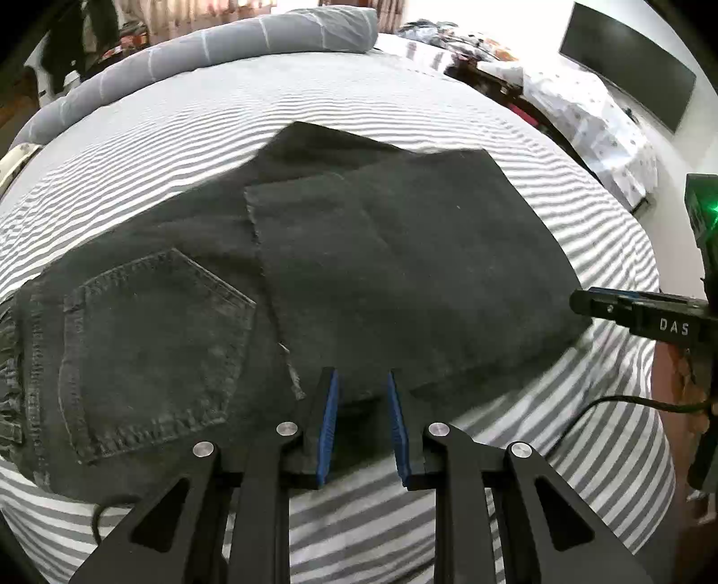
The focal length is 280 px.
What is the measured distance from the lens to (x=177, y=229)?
0.155 meters

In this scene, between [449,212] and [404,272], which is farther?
[449,212]

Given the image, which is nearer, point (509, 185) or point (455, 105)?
point (509, 185)

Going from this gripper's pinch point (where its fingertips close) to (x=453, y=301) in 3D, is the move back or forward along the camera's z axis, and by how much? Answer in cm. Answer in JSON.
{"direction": "forward", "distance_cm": 3.5}

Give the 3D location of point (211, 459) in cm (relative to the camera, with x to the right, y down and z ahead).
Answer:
(-4.1, 4.3, 5.9)

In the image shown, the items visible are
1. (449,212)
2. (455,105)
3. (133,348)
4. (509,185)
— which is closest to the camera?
(133,348)

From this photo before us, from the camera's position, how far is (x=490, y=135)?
1.108 ft

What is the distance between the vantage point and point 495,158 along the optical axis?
28.8 cm

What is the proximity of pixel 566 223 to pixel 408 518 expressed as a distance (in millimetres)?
330

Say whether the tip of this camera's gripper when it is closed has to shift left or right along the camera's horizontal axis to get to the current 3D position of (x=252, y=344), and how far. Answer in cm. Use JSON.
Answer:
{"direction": "left", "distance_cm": 5.3}

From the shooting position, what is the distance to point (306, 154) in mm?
208

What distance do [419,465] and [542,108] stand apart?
1715mm

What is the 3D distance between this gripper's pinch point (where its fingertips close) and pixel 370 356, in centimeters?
1.4

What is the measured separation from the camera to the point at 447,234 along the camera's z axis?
19.1cm

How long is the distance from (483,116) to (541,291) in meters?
0.428

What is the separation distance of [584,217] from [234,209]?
40.7 cm

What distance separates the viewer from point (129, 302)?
121 mm

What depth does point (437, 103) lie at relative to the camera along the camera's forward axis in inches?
15.40

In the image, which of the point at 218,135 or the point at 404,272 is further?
the point at 218,135

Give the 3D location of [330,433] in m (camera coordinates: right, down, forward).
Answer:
(-0.010, 0.043, 0.084)

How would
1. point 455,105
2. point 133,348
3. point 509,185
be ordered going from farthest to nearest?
point 455,105 > point 509,185 > point 133,348

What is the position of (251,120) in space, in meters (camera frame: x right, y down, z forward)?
(-0.130, -0.219, 0.256)

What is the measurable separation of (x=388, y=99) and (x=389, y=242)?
336 millimetres

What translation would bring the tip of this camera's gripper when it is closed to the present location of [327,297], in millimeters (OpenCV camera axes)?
(-17, -38, 18)

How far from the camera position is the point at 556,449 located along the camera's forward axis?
13.5 cm

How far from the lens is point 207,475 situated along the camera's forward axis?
53mm

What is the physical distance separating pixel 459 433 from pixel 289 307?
0.335ft
